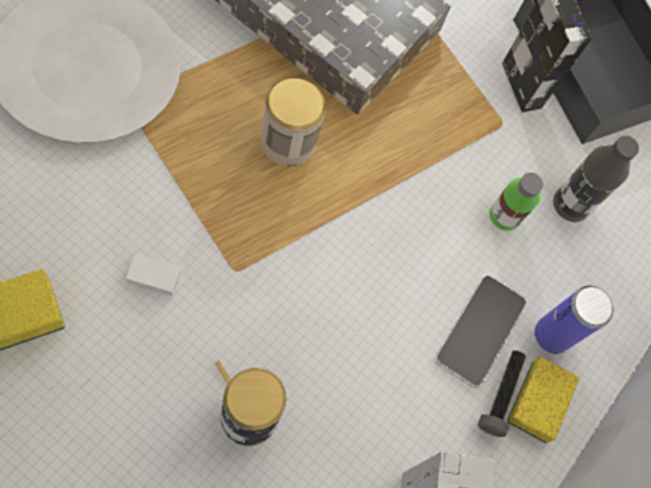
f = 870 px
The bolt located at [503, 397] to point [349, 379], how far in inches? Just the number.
7.5
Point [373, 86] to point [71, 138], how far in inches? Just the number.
15.4
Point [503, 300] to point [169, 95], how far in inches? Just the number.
20.2
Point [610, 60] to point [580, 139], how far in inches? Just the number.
6.2
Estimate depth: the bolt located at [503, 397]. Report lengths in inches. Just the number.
41.6
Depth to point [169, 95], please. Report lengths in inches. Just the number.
45.5
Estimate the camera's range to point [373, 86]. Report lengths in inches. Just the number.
45.6
